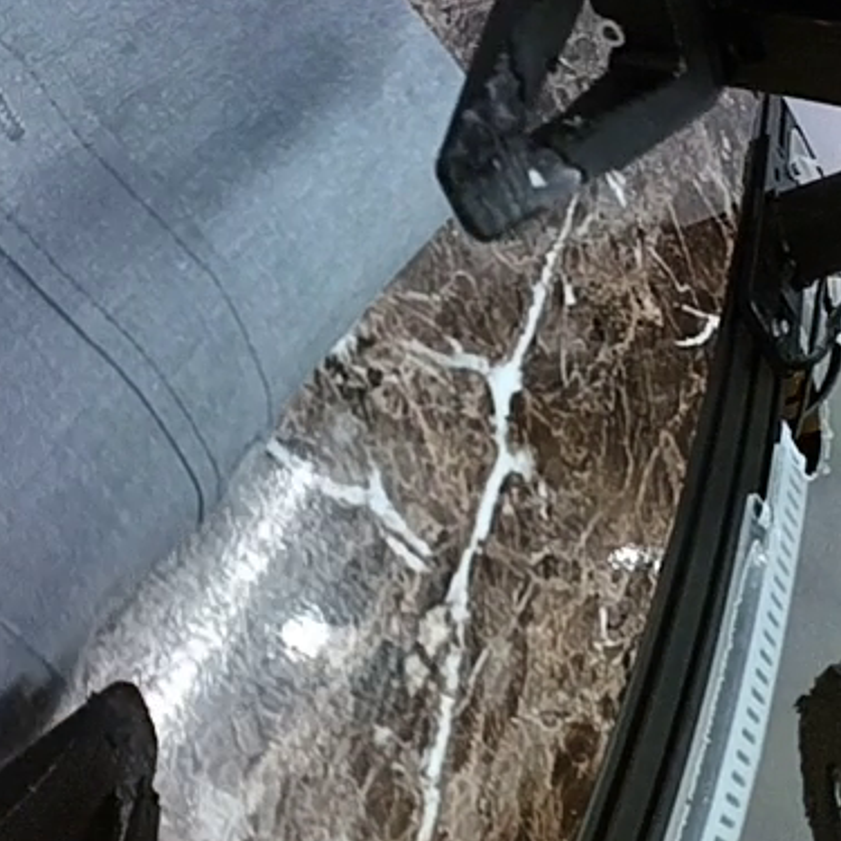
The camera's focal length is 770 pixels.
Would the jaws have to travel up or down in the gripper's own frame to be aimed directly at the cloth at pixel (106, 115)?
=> Up.
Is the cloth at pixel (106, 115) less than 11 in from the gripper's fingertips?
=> Yes.
